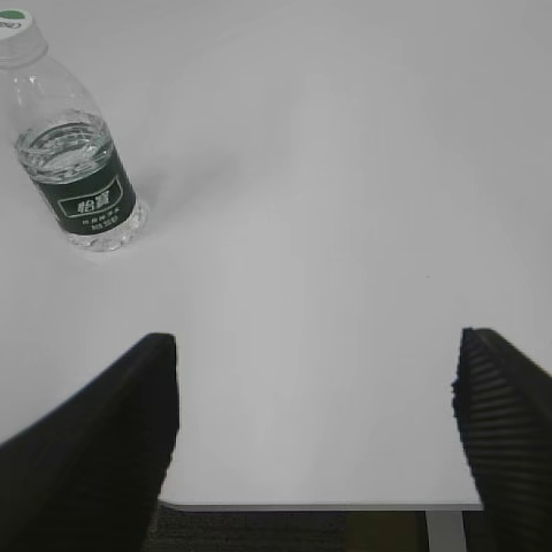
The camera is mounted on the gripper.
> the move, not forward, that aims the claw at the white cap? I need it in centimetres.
left 16.1, then up 5.2
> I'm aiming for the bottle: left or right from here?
left
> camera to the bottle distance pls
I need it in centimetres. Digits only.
35.4
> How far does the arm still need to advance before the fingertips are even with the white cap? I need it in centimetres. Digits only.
23.2
